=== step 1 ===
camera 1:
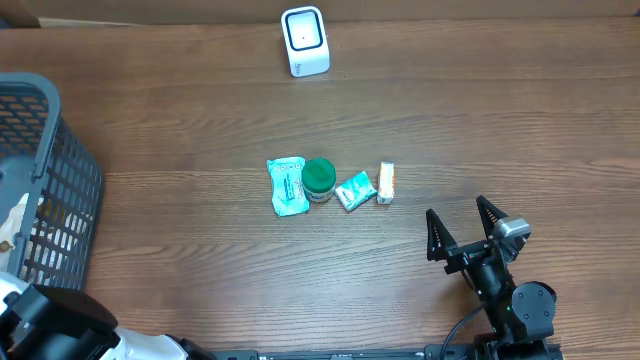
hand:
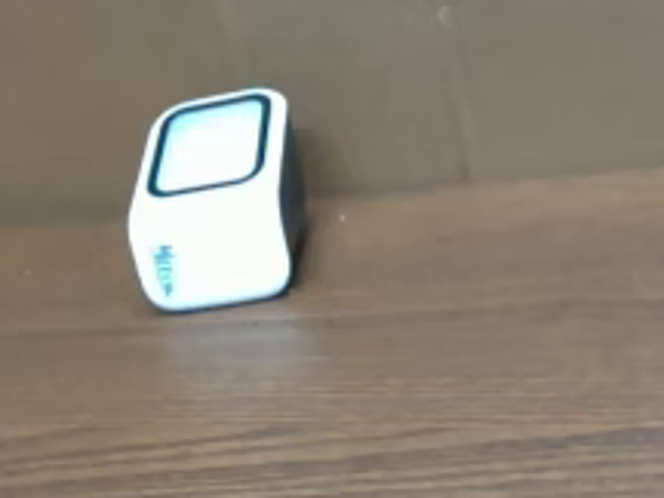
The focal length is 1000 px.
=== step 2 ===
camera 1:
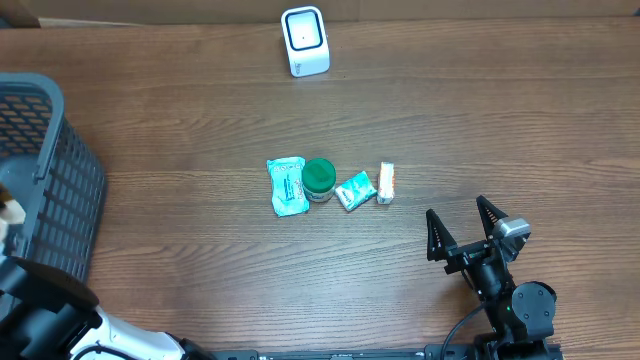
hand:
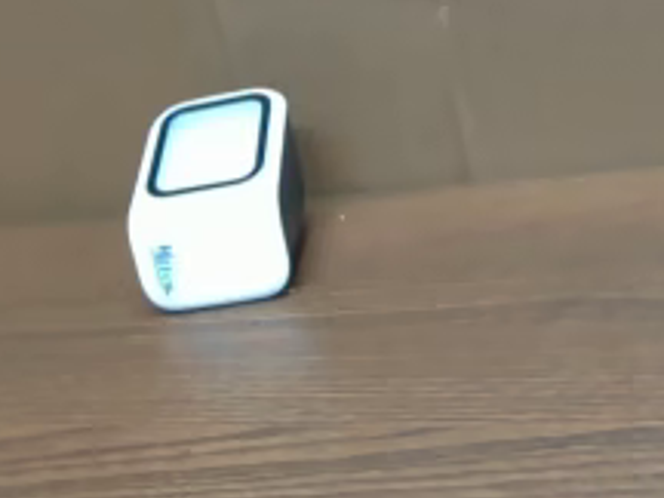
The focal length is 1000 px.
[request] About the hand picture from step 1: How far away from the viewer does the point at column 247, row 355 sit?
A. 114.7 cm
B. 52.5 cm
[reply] B
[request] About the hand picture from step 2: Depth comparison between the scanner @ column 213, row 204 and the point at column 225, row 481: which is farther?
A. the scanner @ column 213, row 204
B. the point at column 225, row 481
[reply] A
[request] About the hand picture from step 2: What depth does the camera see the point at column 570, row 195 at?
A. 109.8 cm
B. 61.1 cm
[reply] B
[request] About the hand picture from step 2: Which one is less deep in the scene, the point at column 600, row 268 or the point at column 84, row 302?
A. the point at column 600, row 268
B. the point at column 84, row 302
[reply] A
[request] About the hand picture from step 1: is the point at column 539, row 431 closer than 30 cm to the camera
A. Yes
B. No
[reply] B
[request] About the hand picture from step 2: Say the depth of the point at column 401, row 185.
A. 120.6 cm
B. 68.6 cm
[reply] B
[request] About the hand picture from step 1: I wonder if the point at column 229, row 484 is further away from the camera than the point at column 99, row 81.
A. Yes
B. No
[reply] B
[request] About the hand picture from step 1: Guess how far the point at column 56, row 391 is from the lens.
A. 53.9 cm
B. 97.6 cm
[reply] A
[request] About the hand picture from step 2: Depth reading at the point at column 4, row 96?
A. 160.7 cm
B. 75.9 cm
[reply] B
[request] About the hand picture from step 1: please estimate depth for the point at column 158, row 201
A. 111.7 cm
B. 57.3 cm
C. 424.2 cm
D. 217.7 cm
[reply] B
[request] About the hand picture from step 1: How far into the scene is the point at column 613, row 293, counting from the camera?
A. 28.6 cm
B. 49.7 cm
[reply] B
